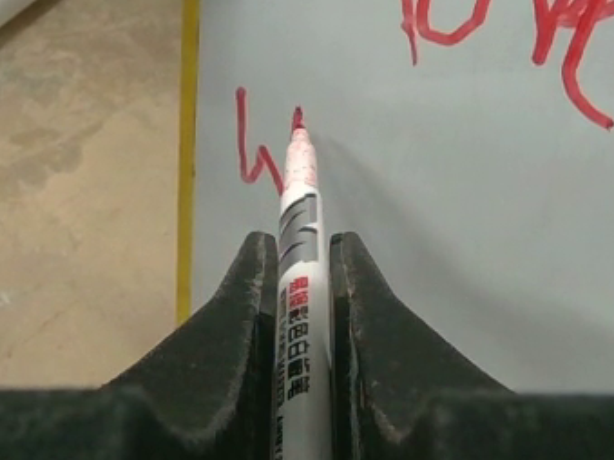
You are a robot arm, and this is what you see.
The spot at pixel (232,254) appears at a camera distance of 274 millimeters.
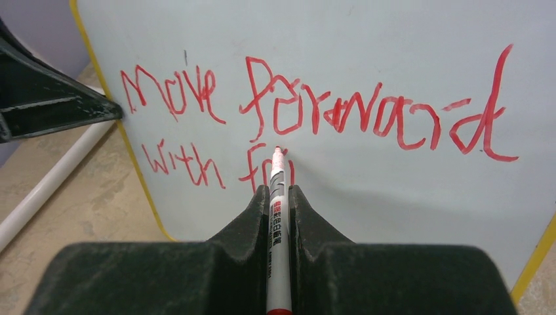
The spot at pixel (170,149) appears at a camera distance of 270 millimeters.
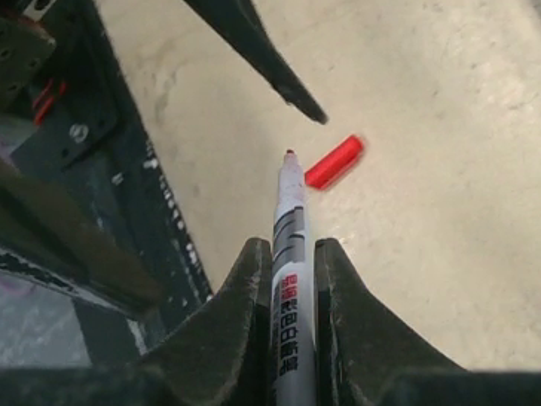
The spot at pixel (202,142) appears at a camera distance of 448 millimeters.
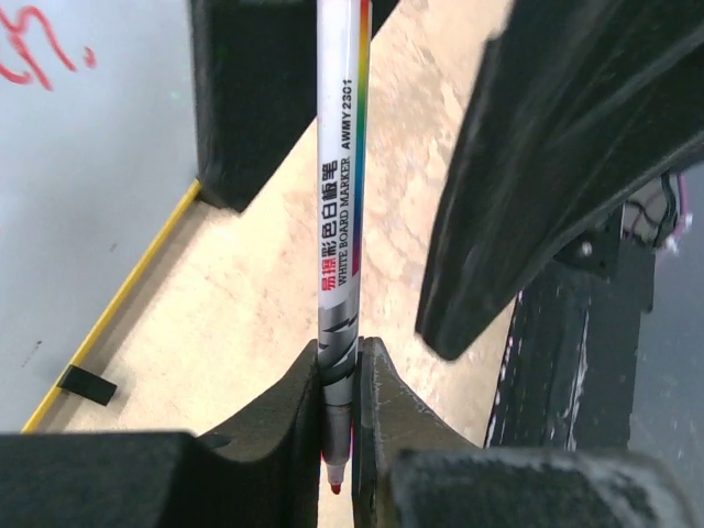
The spot at pixel (36,32) appears at a camera distance of 215 millimeters.
